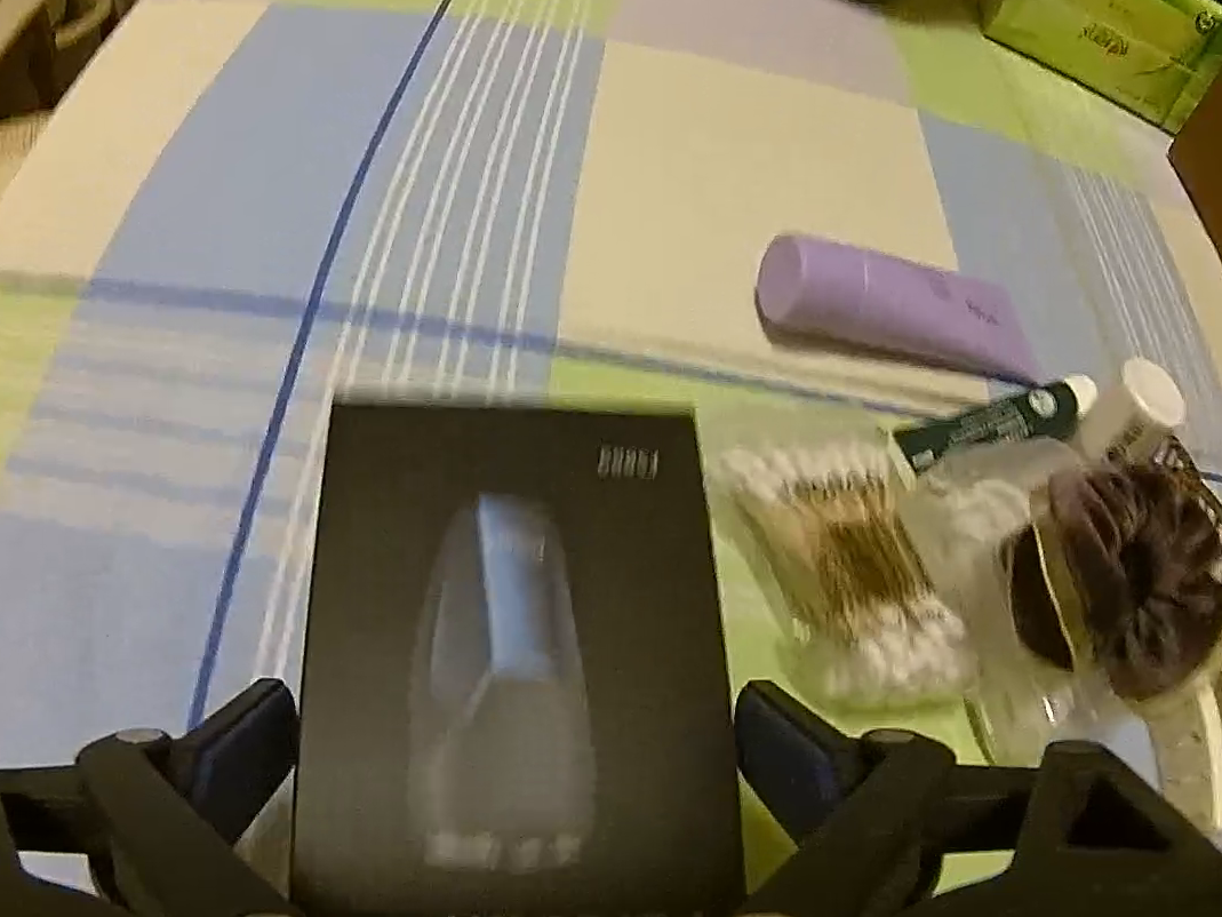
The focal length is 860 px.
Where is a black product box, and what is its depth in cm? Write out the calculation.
Position in the image: (518, 747)
Endpoints: (304, 661), (726, 674)
Span in the image = √((726 - 304)² + (674 - 661)²) = 422 px
Physical span ≈ 7.0 cm
Distance = focal length · physical span / span in the image = 860 · 7.0 / 422 = 14.3 cm
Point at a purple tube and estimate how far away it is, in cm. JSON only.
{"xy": [816, 287], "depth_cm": 23.0}
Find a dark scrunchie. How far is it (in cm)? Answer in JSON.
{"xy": [1140, 545], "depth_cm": 15.7}
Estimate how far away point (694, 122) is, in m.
0.30
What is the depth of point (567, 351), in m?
0.24
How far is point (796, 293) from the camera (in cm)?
23.1
